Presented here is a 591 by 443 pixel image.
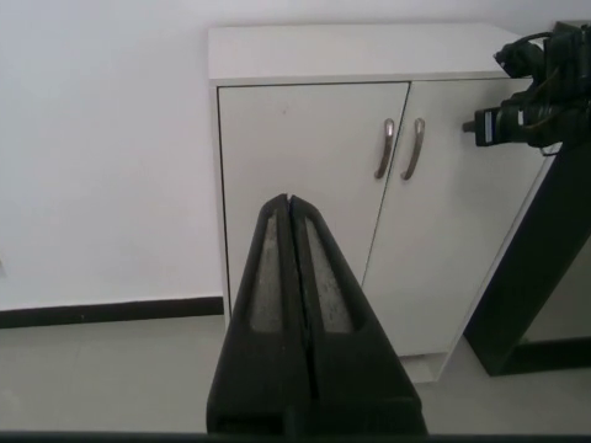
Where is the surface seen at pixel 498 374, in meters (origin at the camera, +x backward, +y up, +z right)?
(-1.064, -0.387, 0.507)

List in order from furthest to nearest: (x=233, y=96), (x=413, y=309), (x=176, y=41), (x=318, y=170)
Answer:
(x=413, y=309)
(x=176, y=41)
(x=318, y=170)
(x=233, y=96)

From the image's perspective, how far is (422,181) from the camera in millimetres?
621

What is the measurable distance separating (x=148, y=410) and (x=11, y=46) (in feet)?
2.626

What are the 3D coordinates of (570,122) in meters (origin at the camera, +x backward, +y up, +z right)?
(-0.424, 0.097, 0.268)

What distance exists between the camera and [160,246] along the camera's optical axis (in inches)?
37.44

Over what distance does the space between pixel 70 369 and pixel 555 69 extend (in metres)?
1.109

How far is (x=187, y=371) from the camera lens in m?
0.989

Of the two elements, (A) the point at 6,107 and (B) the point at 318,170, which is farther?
(A) the point at 6,107

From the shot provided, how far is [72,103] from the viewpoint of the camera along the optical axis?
0.713 meters

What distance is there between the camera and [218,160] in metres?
0.507

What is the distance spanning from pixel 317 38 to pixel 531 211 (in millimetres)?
572

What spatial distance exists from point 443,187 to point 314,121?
0.246m

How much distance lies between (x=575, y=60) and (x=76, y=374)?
1.111 metres

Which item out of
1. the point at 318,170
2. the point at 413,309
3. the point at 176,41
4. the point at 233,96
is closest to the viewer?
the point at 233,96

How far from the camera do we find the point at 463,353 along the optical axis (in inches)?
43.27

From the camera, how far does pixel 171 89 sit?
0.734 m

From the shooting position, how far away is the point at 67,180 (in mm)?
800

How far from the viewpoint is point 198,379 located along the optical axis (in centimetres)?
97.6

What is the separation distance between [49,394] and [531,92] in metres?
1.105

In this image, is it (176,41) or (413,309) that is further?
(413,309)

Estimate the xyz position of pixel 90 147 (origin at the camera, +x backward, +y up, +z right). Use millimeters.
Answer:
(-768, 149, -409)

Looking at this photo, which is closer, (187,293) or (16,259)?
(16,259)
